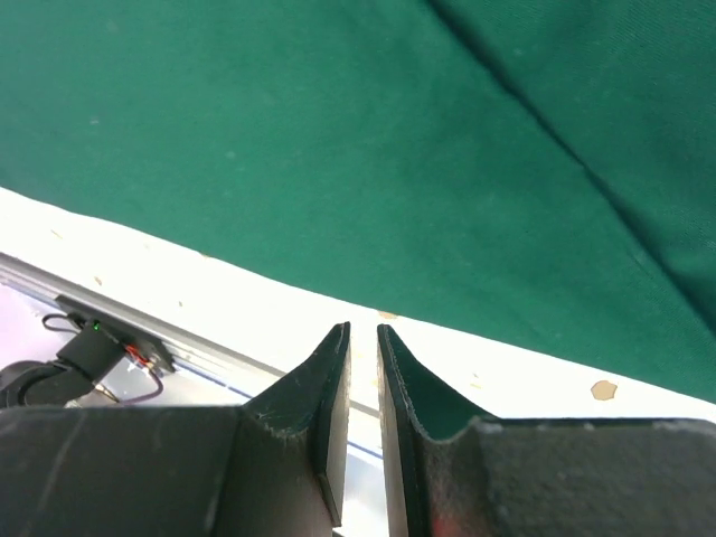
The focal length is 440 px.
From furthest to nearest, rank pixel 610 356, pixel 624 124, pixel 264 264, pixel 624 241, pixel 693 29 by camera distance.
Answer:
pixel 264 264 → pixel 610 356 → pixel 624 241 → pixel 624 124 → pixel 693 29

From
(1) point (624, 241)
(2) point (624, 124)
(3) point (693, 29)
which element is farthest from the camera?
(1) point (624, 241)

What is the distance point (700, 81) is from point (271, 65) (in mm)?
150

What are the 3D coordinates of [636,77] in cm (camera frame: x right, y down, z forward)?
(7.9, -5.8, 12.7)

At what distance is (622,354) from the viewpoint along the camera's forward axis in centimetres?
18.8

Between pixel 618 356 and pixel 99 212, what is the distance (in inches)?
15.16

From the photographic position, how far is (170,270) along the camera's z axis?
0.38 m

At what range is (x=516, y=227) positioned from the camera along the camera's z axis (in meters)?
0.18

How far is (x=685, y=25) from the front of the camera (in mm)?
114

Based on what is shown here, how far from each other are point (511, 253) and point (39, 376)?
554mm

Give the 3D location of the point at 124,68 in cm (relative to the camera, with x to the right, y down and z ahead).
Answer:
(-12.5, -10.7, 22.5)

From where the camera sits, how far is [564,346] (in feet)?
0.67

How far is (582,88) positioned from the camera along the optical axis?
0.14 m

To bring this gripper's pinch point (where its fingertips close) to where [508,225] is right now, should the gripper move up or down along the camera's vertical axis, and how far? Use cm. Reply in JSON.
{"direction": "up", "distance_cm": 3.9}

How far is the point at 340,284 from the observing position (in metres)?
0.27

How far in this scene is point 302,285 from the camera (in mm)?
296

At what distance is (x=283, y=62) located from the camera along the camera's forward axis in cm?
17.8

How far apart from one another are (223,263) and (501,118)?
0.23 m

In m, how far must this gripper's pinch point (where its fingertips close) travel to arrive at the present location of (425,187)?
0.07

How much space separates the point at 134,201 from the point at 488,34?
0.28m

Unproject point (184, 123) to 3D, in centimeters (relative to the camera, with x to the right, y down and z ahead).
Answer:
(-9.8, -8.1, 23.4)

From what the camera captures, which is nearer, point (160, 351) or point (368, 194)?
point (368, 194)

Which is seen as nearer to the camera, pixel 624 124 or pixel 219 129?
pixel 624 124

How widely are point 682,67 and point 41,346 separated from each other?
98.0 cm

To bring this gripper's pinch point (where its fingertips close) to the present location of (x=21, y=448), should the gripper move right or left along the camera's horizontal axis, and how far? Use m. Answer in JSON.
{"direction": "left", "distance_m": 0.024}

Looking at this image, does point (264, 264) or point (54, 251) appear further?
point (54, 251)

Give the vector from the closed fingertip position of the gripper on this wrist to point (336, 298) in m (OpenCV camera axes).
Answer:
(-0.019, -0.003, 0.138)
